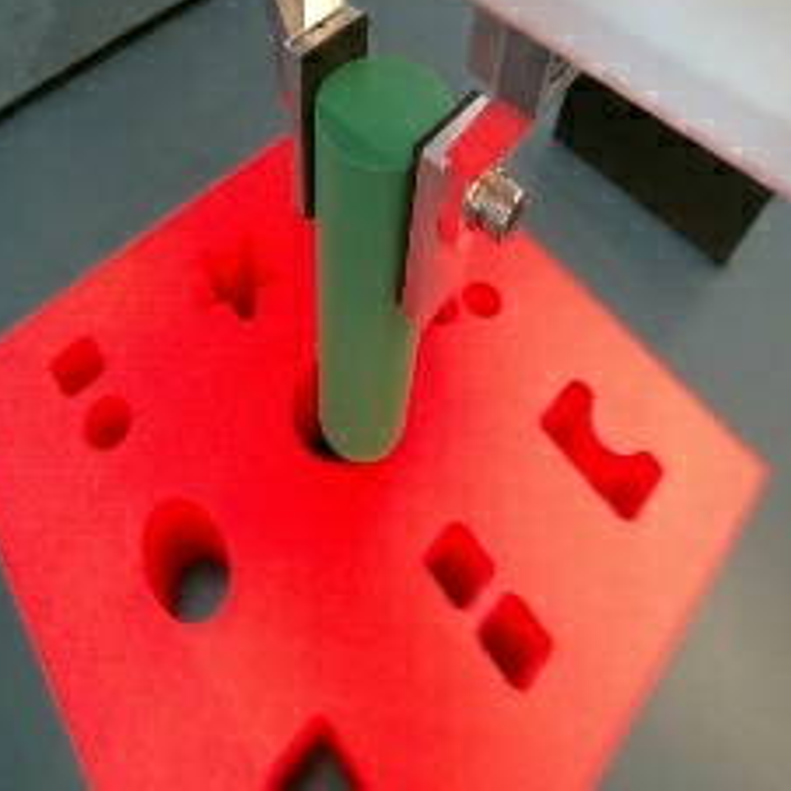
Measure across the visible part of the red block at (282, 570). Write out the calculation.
Actual size ≈ 22.9 cm
Edges: (69, 723), (619, 330)
Size in the image = √((619 − 69)² + (723 − 330)²) = 676 px
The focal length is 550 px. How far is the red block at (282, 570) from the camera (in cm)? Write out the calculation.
Distance = focal length × actual size / size in the image = 550 × 22.9 / 676 = 18.6 cm
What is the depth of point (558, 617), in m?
0.18
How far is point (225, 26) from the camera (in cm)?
40.0
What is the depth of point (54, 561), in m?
0.18
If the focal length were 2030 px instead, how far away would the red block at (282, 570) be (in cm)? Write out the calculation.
Distance = focal length × actual size / size in the image = 2030 × 22.9 / 676 = 68.8 cm
